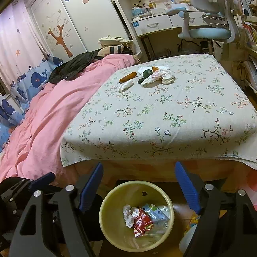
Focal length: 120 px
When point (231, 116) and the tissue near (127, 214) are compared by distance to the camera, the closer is point (231, 116).
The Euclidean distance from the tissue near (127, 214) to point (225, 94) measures 19.2 in.
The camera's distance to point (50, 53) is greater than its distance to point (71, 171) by 34.1 in.
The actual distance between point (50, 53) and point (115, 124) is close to 70.1 in.
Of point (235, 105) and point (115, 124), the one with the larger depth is point (115, 124).
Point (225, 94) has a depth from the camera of 7.5 in.
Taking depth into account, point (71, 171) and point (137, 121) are 10.4 in apart.
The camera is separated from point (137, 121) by 9.4 in.
